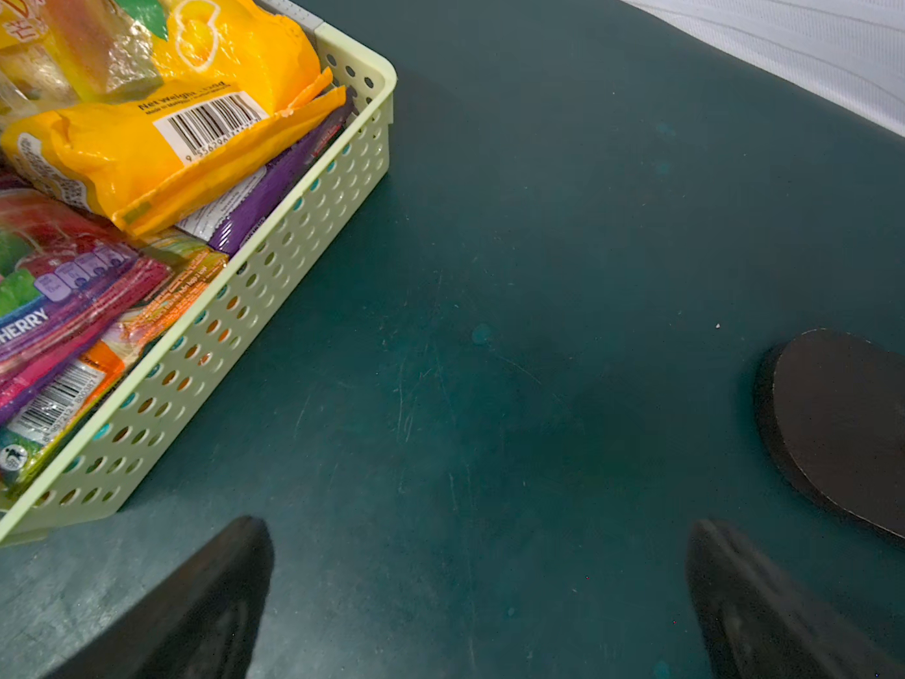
Q1. How far are the fingers' ends from the basket at (239,320)?
Options: 21cm | 10cm
A1. 21cm

Q2. my fingertips and the orange bag at (212,50): how far apart?
Options: 24cm | 45cm
A2. 24cm

